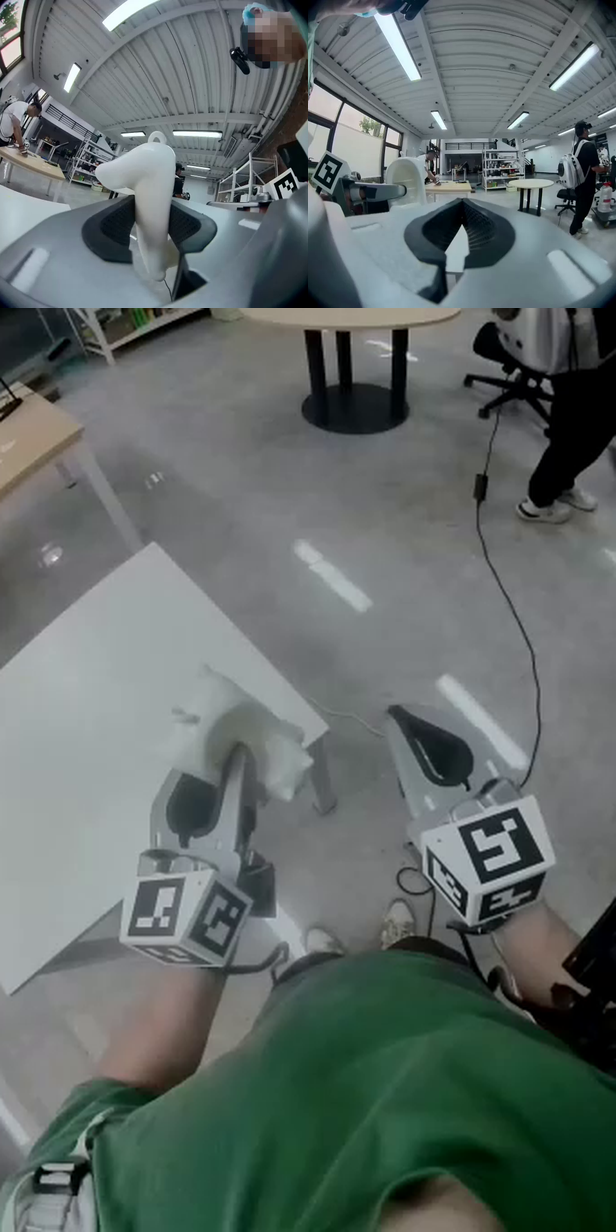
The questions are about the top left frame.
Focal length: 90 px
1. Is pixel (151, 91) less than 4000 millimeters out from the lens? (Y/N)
Y.
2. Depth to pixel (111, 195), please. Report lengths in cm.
179.8
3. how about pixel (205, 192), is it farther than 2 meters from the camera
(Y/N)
Y.
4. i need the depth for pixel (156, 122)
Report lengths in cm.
248.9
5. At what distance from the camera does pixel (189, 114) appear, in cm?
206.5
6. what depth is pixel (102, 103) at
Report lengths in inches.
94.3
